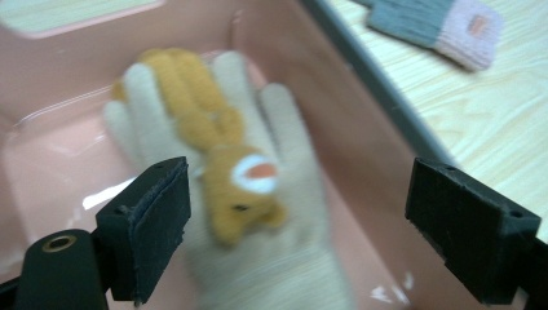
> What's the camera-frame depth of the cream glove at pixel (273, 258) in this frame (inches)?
5.6 inches, roughly.
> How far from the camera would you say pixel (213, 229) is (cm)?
14.0 centimeters.
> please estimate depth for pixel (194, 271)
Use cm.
That's 14.3 centimeters.
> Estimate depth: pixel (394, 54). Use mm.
The camera is 253 millimeters from pixel (394, 54).
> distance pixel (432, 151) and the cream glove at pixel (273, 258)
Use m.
Approximately 0.090 meters.
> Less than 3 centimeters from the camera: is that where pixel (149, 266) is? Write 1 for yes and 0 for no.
0
